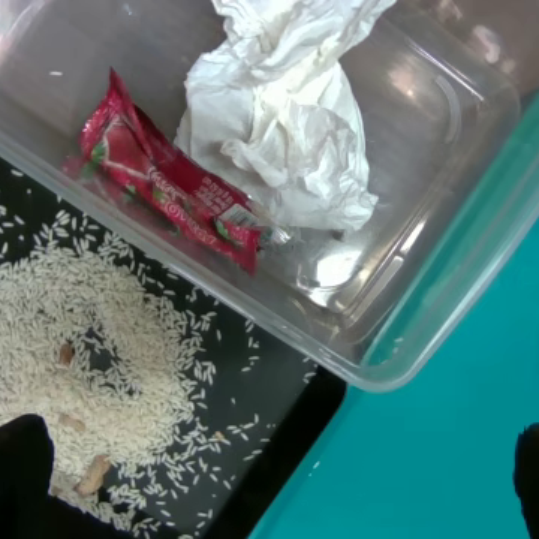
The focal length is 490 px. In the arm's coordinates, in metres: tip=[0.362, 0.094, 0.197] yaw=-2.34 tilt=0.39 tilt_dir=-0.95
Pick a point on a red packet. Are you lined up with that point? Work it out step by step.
Red packet: pixel (165, 172)
Spot straight below the gripper: (265, 334)
Offset right in the picture ~ -0.051 m
Offset up in the picture ~ 0.073 m
Picture right, in the arm's axes = (cos(yaw), sin(yaw)) = (cos(-2.34), sin(-2.34)) = (-0.696, -0.718)
Picture up, in the arm's axes = (-sin(yaw), cos(yaw)) = (0.718, -0.696)
Move = offset right * picture right + offset up * picture up = -0.051 * (-0.696, -0.718) + 0.073 * (0.718, -0.696) = (0.088, -0.014) m
Goal = tip + move = (0.362, 0.094) + (0.088, -0.014) = (0.450, 0.080) m
Distance to move = sqrt(0.088**2 + (-0.014)**2) = 0.089 m
Lined up (within 0.02 m)? 0.089 >= 0.02, so no
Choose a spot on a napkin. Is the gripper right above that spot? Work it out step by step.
Napkin: pixel (277, 113)
Spot straight below the gripper: (265, 334)
Offset right in the picture ~ 0.007 m
Offset up in the picture ~ 0.105 m
Picture right, in the arm's axes = (cos(yaw), sin(yaw)) = (cos(-2.34), sin(-2.34)) = (-0.696, -0.718)
Picture up, in the arm's axes = (-sin(yaw), cos(yaw)) = (0.718, -0.696)
Move = offset right * picture right + offset up * picture up = 0.007 * (-0.696, -0.718) + 0.105 * (0.718, -0.696) = (0.071, -0.078) m
Goal = tip + move = (0.362, 0.094) + (0.071, -0.078) = (0.433, 0.016) m
Distance to move = sqrt(0.071**2 + (-0.078)**2) = 0.105 m
Lined up (within 0.02 m)? 0.105 >= 0.02, so no
